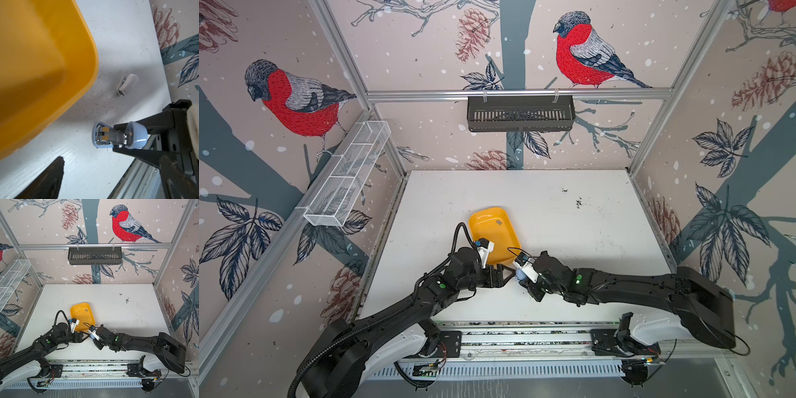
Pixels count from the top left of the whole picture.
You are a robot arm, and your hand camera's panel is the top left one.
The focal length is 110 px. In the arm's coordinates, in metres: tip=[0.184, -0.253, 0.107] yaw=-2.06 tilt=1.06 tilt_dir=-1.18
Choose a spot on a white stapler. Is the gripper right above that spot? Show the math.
White stapler: at (128, 84)
Going straight down, the gripper lands at: (58, 149)
Gap right in the picture ≈ 0.129 m
Gap up in the picture ≈ 0.120 m
Picture right, in the arm's axes = (cos(yaw), sin(yaw)) = (cos(-2.06), sin(-2.06)) = (-0.470, -0.883)
Picture up, in the arm's axes = (-sin(yaw), cos(yaw)) = (0.883, -0.470)
Move = gap right × picture right + gap up × picture up = 0.129 × (-0.470, -0.883) + 0.120 × (0.883, -0.470) = (0.045, -0.170) m
New position = tip + move = (0.184, -0.253) + (0.045, -0.170) = (0.229, -0.423) m
Distance to move = √(0.045² + (-0.170)²) = 0.176 m
Lined up (within 0.02 m)? 0.176 ≥ 0.02, so no
